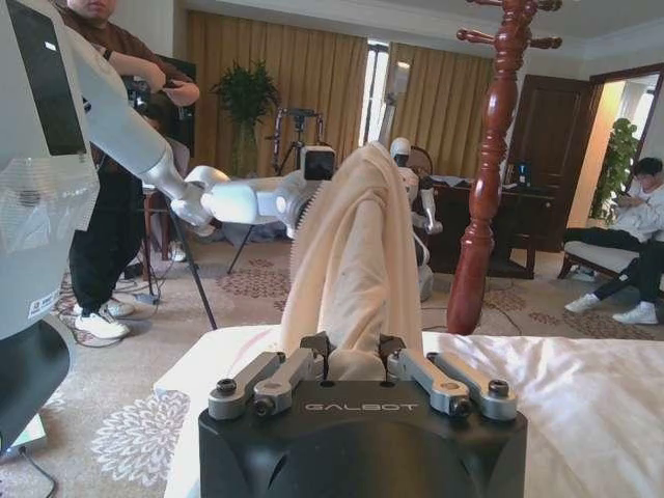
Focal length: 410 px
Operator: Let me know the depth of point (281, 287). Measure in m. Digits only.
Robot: 2.90
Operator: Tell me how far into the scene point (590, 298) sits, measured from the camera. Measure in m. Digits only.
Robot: 3.08
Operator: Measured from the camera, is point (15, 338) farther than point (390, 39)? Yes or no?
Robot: No.
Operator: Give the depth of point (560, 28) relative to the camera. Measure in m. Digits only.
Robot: 4.34
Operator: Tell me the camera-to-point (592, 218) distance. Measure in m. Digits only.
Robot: 5.40
